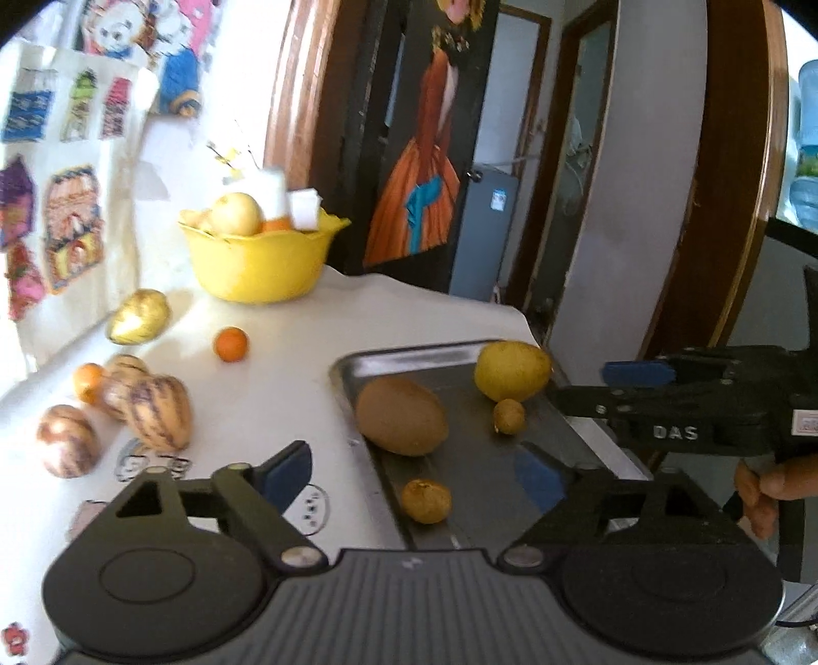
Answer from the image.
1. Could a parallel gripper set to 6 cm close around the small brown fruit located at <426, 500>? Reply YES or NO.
YES.
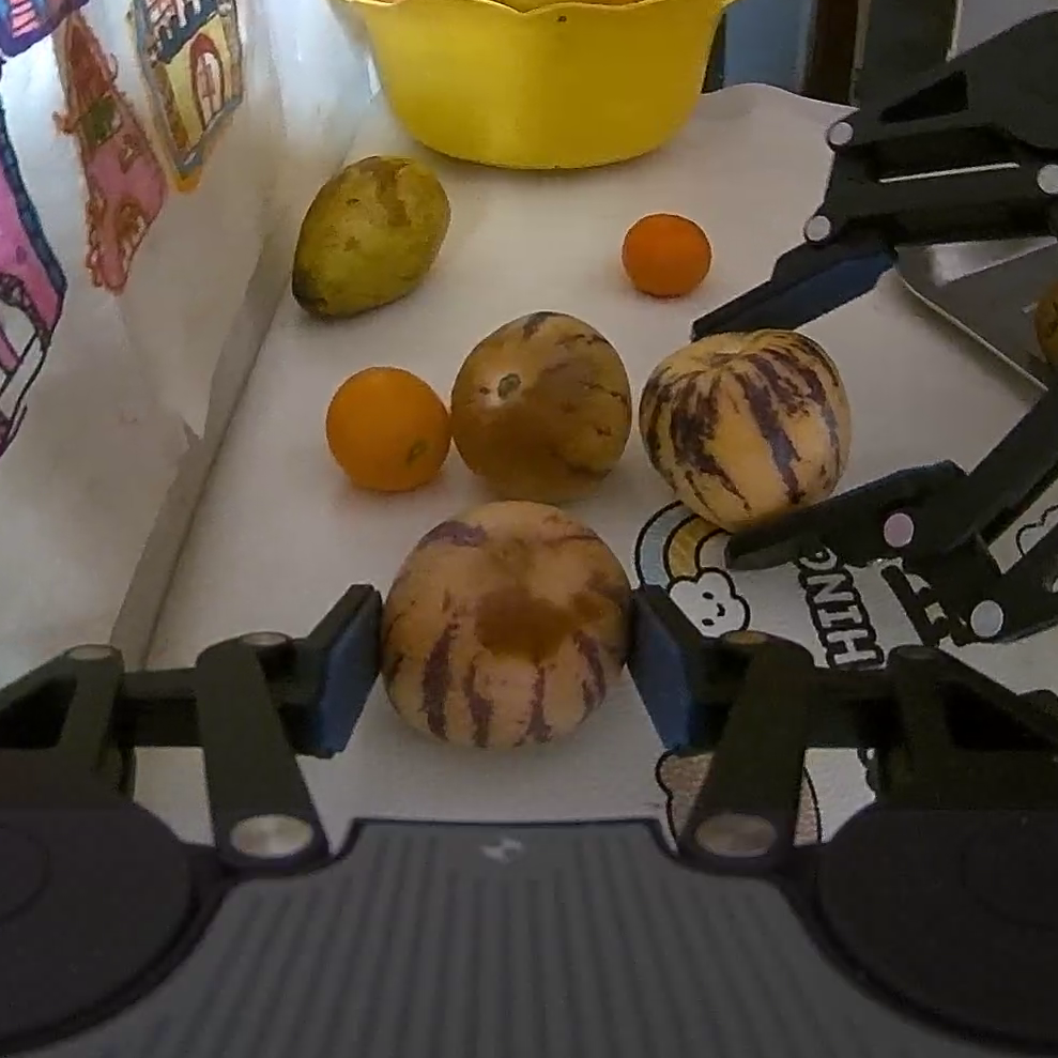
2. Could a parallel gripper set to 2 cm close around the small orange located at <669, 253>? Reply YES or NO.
NO.
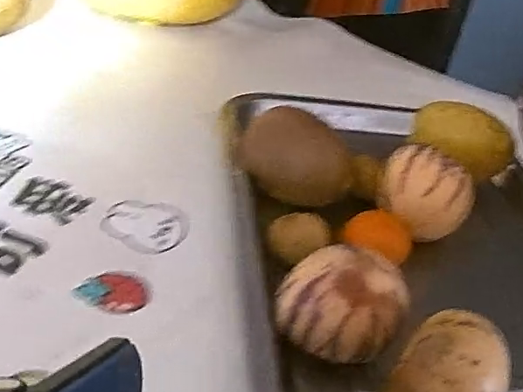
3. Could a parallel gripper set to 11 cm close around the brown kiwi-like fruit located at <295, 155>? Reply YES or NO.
YES.
